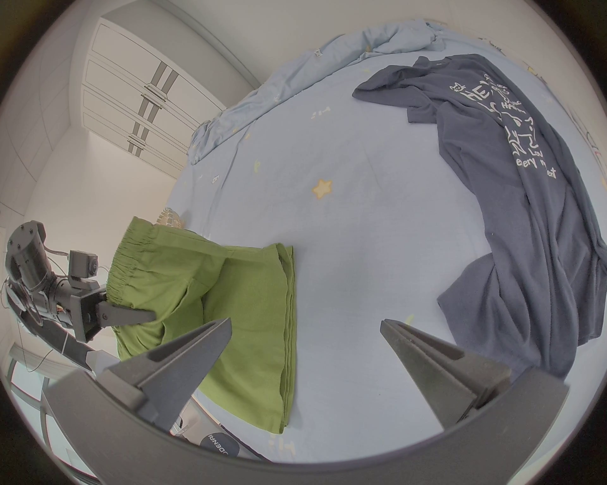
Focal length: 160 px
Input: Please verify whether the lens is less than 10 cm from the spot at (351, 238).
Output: no
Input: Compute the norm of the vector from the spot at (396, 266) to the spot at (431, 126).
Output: ~22.9 cm
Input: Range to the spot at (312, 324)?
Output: ~18.4 cm
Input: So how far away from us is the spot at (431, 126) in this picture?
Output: ~17.7 cm
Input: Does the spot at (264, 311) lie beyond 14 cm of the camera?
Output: yes
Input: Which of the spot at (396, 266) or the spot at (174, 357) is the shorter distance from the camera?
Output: the spot at (174, 357)
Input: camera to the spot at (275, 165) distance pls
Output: ~33.7 cm
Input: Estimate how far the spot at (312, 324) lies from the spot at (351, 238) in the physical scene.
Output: ~11.4 cm
